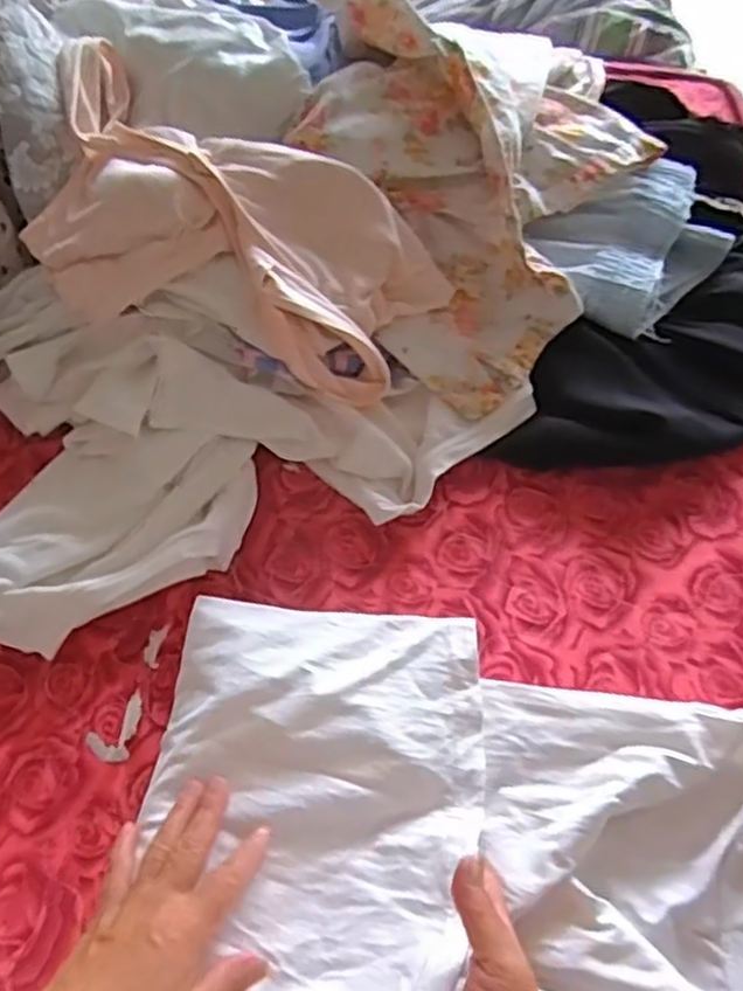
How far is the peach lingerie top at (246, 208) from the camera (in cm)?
67.0
